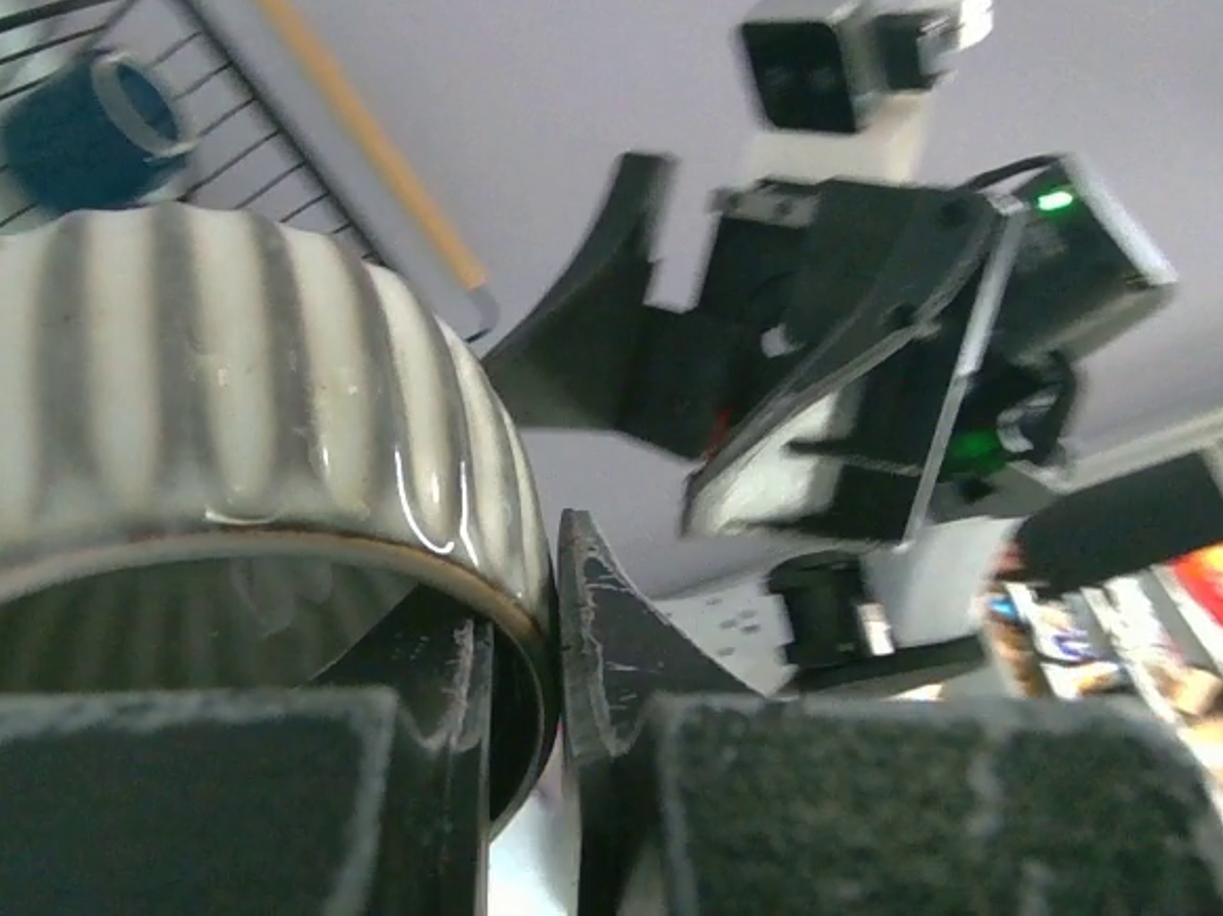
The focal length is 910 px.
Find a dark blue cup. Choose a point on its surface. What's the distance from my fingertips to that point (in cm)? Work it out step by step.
Where the fingertips would meet: pixel (541, 523), depth ≈ 14.9 cm
Dark blue cup: pixel (93, 125), depth ≈ 53.8 cm
Ahead = object depth − fingertip depth = 53.8 − 14.9 = 38.9 cm
Right of the fingertips ≈ -27.3 cm
Down from the fingertips ≈ -19.2 cm
Total distance = √(ahead² + right² + down²) = √(38.9² + (-27.3)² + (-19.2)²) = 51.3 cm
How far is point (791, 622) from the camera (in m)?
0.585
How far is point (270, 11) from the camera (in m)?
0.587
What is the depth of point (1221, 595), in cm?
360.0
